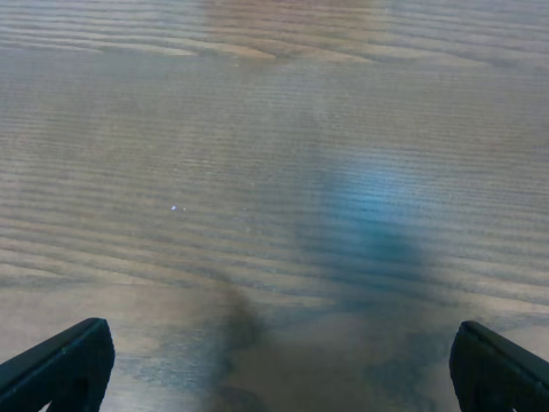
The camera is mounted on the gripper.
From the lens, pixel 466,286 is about 18.7 cm away.
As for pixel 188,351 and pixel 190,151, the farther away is pixel 190,151.
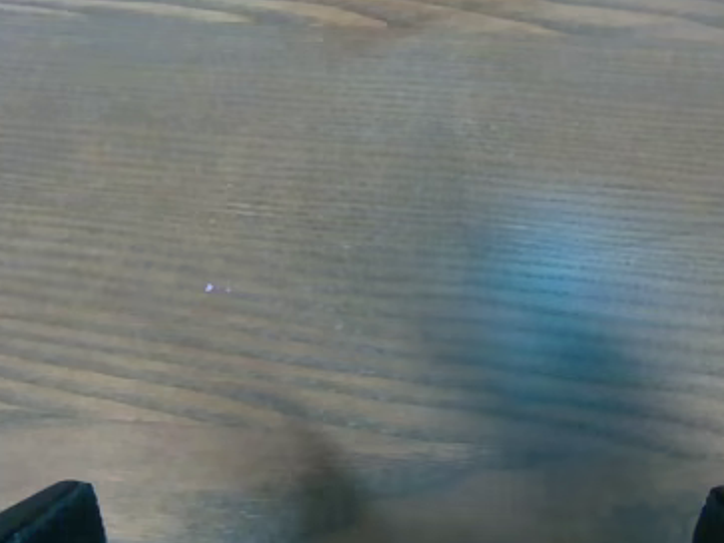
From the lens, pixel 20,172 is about 25.1 cm away.
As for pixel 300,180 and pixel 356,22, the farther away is pixel 356,22.
